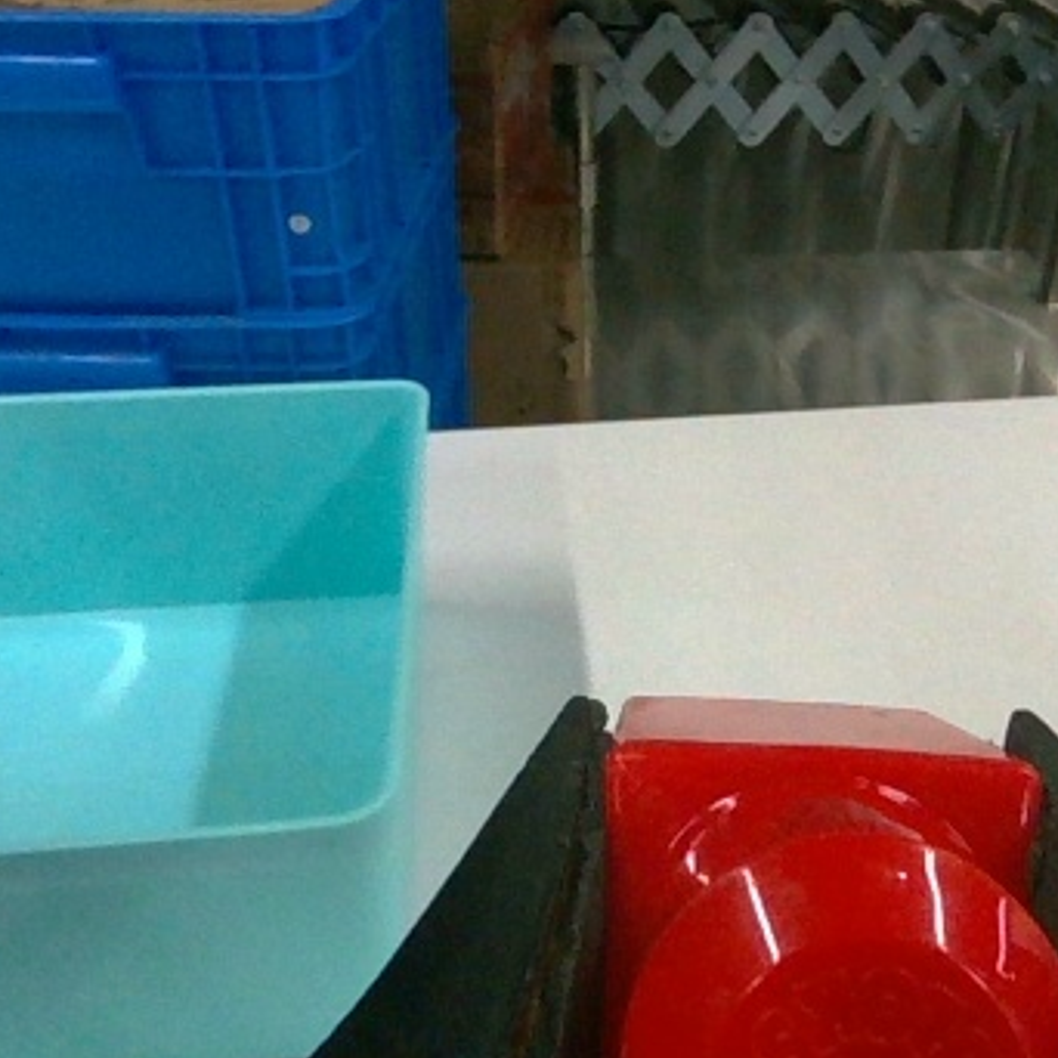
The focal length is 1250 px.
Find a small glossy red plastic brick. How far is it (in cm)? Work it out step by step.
Position in the image: (842, 1006)
Endpoints: (607, 946), (1050, 946)
Apparent size = 1050 - 607 = 443 px
True size: about 2.6 cm
Distance from the camera = focal length * true size / apparent size = 1250 * 2.6 / 443 = 7.3 cm
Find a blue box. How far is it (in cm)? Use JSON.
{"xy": [44, 669], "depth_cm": 48.9}
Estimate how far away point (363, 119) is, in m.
0.681
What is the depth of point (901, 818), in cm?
8.5
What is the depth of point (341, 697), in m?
0.476
